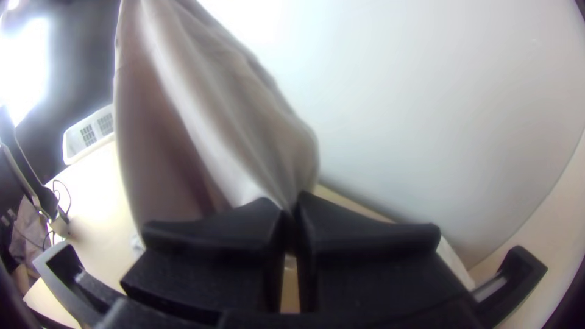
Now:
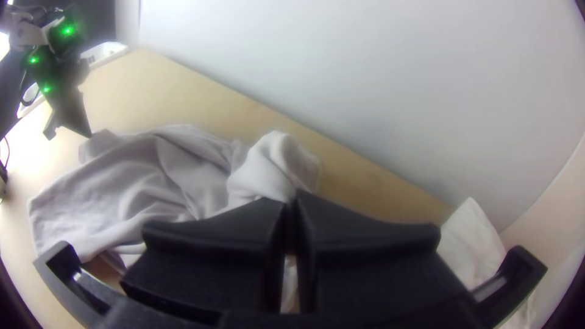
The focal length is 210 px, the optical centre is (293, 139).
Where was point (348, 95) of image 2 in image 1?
[353, 158]
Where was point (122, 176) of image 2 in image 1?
hidden
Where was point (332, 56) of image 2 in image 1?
[340, 130]
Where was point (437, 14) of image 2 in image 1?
[421, 96]
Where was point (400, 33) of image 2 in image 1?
[391, 113]
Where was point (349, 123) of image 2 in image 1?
[355, 178]
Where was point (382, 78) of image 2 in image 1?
[378, 147]
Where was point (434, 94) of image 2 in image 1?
[418, 157]
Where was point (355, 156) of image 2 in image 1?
[357, 206]
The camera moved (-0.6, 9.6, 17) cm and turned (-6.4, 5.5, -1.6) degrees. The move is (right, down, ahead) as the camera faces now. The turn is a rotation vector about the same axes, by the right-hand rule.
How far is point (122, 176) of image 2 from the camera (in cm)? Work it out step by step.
Same point in image 1: hidden, so can't triangulate
Depth ≈ 22.5 cm
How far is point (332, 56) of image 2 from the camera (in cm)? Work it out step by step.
Same point in image 1: (340, 130)
Lens distortion: too large to triangulate
Depth ≈ 43.6 cm
